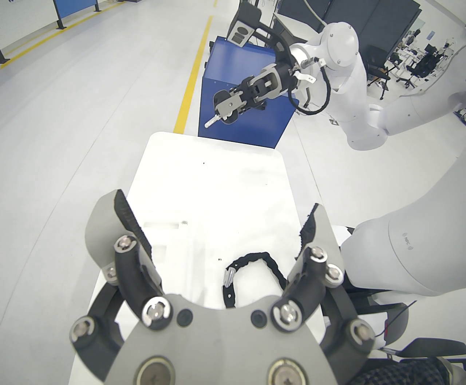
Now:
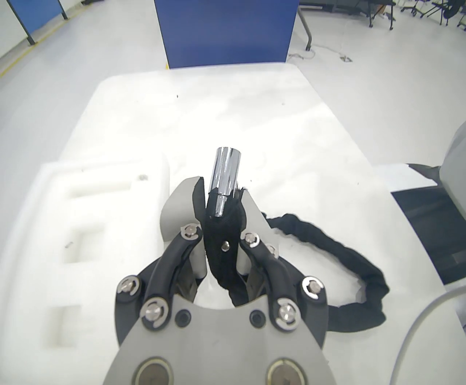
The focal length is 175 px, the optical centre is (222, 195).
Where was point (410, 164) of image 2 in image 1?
[347, 227]
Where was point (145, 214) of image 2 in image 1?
[185, 245]
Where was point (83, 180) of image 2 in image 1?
[151, 217]
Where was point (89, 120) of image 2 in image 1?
[145, 168]
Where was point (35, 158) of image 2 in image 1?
[54, 150]
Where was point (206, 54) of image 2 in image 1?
[226, 131]
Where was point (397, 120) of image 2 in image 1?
[360, 184]
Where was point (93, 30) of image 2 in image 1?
[123, 33]
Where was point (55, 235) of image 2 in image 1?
hidden
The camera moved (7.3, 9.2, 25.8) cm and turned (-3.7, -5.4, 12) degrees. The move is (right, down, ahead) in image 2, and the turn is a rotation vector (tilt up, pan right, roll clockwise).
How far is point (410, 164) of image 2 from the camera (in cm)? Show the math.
Same point in image 1: (347, 227)
Lens distortion: too large to triangulate
Estimated depth: about 66.8 cm
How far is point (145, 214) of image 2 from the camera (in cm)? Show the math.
Same point in image 1: (185, 245)
Lens distortion: small
Corrected for the turn = (185, 245) rotated by (3.7, 5.4, -12) degrees = (212, 237)
Disparity in x = 212 - 145 = 67 px
Pixels from centre = 212 - 222 = -10 px
Depth = (focal length * move right - pixels from centre * move ahead) / disparity = (175 * 7.3 - (-10) * 25.8) / 67 = (1277.5 - (-258)) / 67 = 1535.5 / 67 = 22.9 cm
